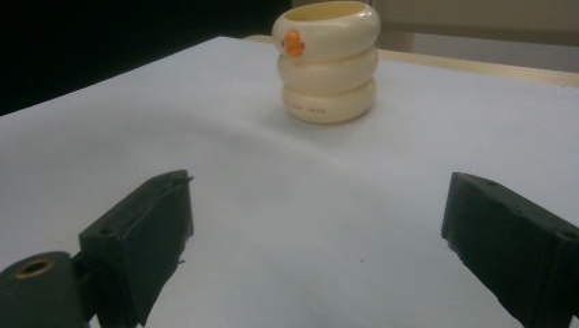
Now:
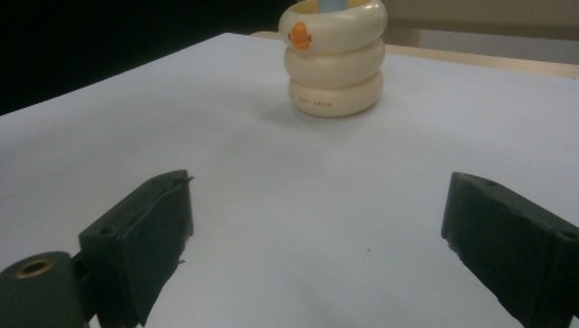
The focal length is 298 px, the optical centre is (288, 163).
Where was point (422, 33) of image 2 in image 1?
[415, 37]
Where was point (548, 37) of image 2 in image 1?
[538, 42]
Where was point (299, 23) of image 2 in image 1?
[293, 30]
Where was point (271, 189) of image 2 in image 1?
[264, 197]
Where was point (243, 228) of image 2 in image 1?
[236, 238]
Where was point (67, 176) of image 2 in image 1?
[57, 184]
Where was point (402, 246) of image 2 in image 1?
[394, 256]
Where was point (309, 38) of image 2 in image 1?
[302, 46]
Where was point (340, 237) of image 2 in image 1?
[333, 246]
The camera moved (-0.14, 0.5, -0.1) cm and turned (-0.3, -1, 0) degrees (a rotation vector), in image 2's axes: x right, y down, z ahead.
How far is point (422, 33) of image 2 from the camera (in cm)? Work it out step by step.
Same point in image 1: (415, 37)
Lens distortion: small
Corrected for the turn = (415, 37) rotated by (0.3, 1, 0) degrees = (421, 34)
Parallax in x = 421 - 422 = -1 px, too small to triangulate
Depth: about 158.2 cm
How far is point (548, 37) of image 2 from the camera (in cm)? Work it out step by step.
Same point in image 1: (538, 42)
Lens distortion: small
Corrected for the turn = (538, 42) rotated by (0.3, 1, 0) degrees = (548, 38)
Parallax in y = 38 - 37 = 1 px, too small to triangulate
Depth: about 125.1 cm
